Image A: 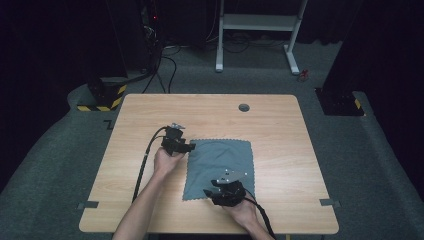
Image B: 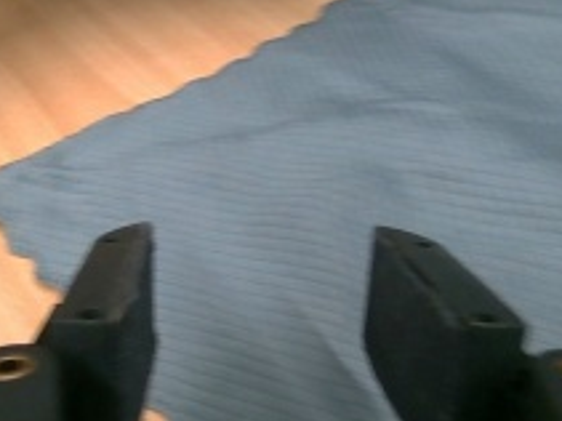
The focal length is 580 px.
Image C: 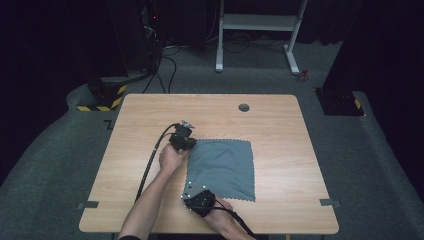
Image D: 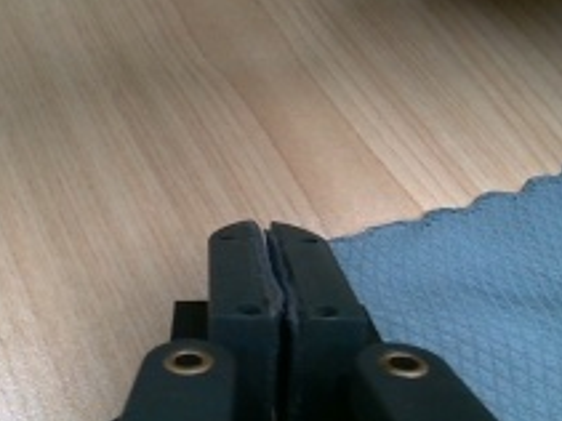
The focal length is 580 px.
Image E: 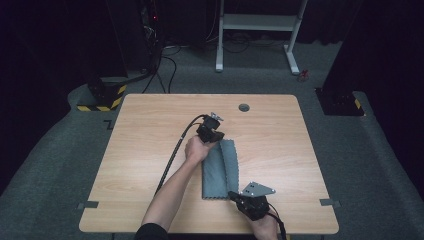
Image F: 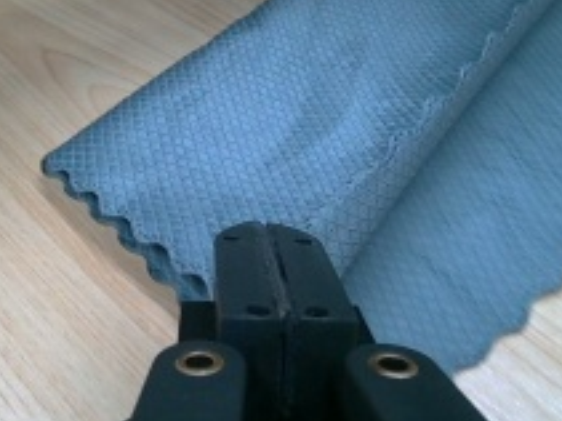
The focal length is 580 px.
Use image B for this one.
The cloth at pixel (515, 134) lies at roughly sixteen centimetres from the camera.
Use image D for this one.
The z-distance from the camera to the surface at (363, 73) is fifteen centimetres.
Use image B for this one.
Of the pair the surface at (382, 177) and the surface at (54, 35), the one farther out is the surface at (54, 35).
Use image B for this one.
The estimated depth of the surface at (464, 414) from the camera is seven centimetres.
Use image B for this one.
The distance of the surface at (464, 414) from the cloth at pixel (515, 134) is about ten centimetres.
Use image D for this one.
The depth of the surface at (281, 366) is eight centimetres.
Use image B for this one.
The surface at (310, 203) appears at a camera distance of fifteen centimetres.
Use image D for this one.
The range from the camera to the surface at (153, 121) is thirteen centimetres.
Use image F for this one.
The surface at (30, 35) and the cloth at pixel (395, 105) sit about fourteen centimetres from each other.
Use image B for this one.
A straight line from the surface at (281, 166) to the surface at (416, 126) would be four centimetres long.
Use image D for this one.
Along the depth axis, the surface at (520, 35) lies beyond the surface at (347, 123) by three centimetres.
